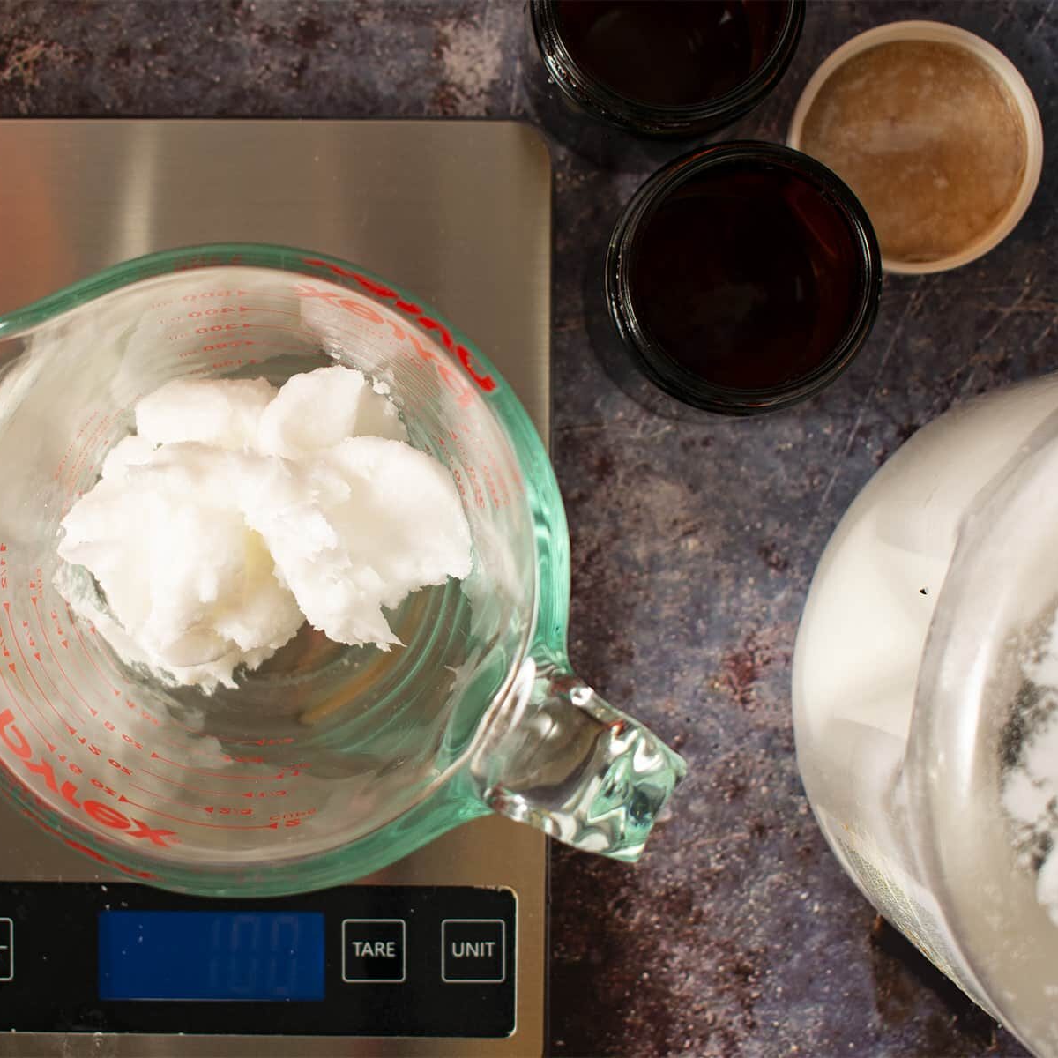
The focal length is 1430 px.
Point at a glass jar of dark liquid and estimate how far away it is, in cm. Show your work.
Location: (741, 278)
Opposite edges: (607, 363), (858, 204)
Apparent size = sqrt((858 - 607)**2 + (363 - 204)**2) = 297 px
True size ~ 7.1 cm
Distance from the camera = focal length * true size / apparent size = 1430 * 7.1 / 297 = 34.2 cm
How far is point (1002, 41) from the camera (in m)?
0.365
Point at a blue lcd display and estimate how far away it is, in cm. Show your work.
Location: (209, 955)
Opposite edges: (98, 954), (322, 957)
Apparent size = sqrt((322 - 98)**2 + (957 - 954)**2) = 224 px
True size ~ 5.4 cm
Distance from the camera = focal length * true size / apparent size = 1430 * 5.4 / 224 = 34.5 cm
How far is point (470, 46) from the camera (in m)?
0.363
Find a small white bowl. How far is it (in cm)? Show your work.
Location: (1014, 91)
Opposite edges: (871, 31), (1017, 220)
Apparent size = sqrt((1017 - 871)**2 + (220 - 31)**2) = 239 px
True size ~ 5.9 cm
Distance from the camera = focal length * true size / apparent size = 1430 * 5.9 / 239 = 35.3 cm
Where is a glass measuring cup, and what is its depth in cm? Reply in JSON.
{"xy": [302, 708], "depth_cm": 30.5}
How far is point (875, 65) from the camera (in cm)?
35.8
